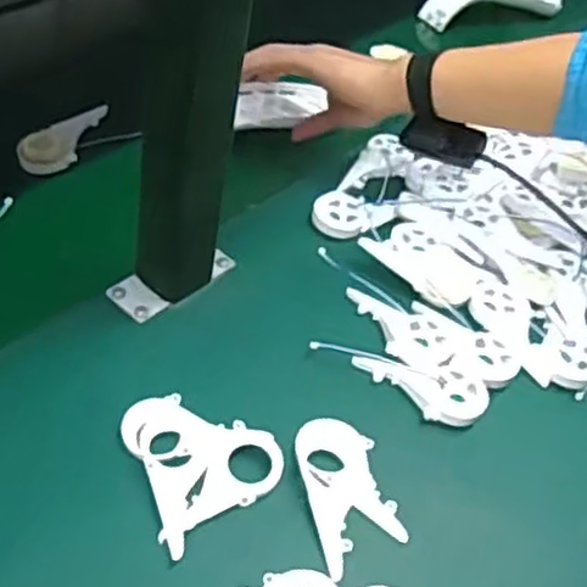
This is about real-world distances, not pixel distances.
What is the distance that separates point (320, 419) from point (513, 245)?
0.834 feet

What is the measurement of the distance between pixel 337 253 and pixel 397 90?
0.489ft

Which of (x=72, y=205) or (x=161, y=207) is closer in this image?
(x=161, y=207)

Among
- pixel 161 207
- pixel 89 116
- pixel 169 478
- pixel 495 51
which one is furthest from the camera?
pixel 89 116

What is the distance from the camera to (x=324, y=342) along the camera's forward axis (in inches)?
23.70

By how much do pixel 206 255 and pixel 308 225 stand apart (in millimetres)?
120

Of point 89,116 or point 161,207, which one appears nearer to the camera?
point 161,207

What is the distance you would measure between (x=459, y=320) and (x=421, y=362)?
5.7cm

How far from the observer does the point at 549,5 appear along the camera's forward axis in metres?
1.10

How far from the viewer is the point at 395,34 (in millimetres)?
1056

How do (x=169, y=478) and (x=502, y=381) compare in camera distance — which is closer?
(x=169, y=478)

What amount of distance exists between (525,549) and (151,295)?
1.030 ft

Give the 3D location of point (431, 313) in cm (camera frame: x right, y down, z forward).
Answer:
(10.6, 1.7, 63.5)

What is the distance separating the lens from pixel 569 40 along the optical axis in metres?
0.63

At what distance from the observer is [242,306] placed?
61.6 centimetres

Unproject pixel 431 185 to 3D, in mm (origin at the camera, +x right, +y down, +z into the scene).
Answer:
(121, -93, 736)

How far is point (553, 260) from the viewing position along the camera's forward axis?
697 millimetres

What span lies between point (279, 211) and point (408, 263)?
0.12 meters

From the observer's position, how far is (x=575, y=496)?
0.55m

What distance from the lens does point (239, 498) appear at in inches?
19.47

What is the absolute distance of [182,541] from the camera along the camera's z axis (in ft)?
1.53

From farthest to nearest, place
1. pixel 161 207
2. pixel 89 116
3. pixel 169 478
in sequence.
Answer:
1. pixel 89 116
2. pixel 161 207
3. pixel 169 478

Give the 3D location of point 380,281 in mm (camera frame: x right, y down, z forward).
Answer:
(68, -8, 655)
